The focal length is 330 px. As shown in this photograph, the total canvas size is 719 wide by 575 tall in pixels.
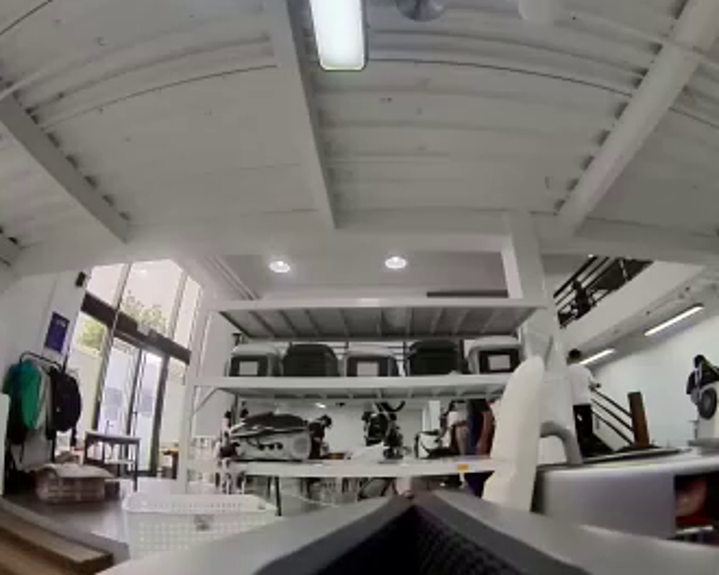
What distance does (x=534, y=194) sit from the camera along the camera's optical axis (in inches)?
84.33

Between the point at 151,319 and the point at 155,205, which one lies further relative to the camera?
the point at 151,319

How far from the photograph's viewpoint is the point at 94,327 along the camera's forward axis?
3683 mm

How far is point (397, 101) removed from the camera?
5.337ft

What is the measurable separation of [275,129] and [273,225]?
80.0 cm

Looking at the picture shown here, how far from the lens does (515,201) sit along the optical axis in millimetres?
2230

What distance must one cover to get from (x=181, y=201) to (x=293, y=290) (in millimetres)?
4004

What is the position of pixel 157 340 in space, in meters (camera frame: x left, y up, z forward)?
(3.224, -0.765, 4.819)

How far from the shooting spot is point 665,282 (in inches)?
118.42

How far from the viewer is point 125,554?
160.4 cm

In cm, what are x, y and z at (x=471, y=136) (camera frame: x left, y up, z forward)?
(-62.4, 88.8, 177.7)

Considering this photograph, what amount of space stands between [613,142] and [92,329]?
17.971ft

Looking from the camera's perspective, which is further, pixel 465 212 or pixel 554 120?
pixel 465 212

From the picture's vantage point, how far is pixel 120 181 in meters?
2.109

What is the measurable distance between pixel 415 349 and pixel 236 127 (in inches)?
62.32

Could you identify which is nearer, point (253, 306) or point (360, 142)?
point (253, 306)

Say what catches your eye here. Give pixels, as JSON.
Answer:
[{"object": "hanger", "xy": [519, 427]}]

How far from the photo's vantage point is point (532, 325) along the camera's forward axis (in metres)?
1.848
